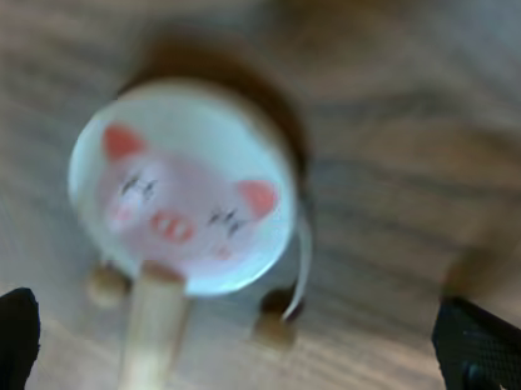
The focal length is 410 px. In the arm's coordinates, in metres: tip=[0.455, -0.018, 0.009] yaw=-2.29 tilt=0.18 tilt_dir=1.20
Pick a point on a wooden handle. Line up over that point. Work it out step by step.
Wooden handle: pixel (158, 313)
Going straight down, the gripper lands at: (240, 296)
Error right in the picture ≈ -0.021 m
Error up in the picture ≈ -0.009 m
Picture right, in the arm's axes = (cos(yaw), sin(yaw)) = (cos(-2.29), sin(-2.29)) = (-0.659, -0.752)
Picture up, in the arm's axes = (-sin(yaw), cos(yaw)) = (0.752, -0.659)
Move = error right * picture right + error up * picture up = -0.021 * (-0.659, -0.752) + (-0.009) * (0.752, -0.659) = (0.007, 0.022) m
New position = tip + move = (0.455, -0.018) + (0.007, 0.022) = (0.462, 0.004) m
Length of the move = sqrt(0.007^2 + 0.022^2) = 0.023 m
Lined up before the move (within 0.02 m)? 0.023 >= 0.02, so no
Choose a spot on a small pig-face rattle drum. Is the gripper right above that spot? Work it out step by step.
Small pig-face rattle drum: pixel (183, 179)
Going straight down, the gripper lands at: (240, 296)
Error right in the picture ≈ -0.013 m
Error up in the picture ≈ 0.031 m
Picture right, in the arm's axes = (cos(yaw), sin(yaw)) = (cos(-2.29), sin(-2.29)) = (-0.659, -0.752)
Picture up, in the arm's axes = (-sin(yaw), cos(yaw)) = (0.752, -0.659)
Move = error right * picture right + error up * picture up = -0.013 * (-0.659, -0.752) + 0.031 * (0.752, -0.659) = (0.032, -0.011) m
New position = tip + move = (0.455, -0.018) + (0.032, -0.011) = (0.487, -0.029) m
Length of the move = sqrt(0.032^2 + (-0.011)^2) = 0.034 m
Lined up (within 0.02 m)? 0.034 >= 0.02, so no
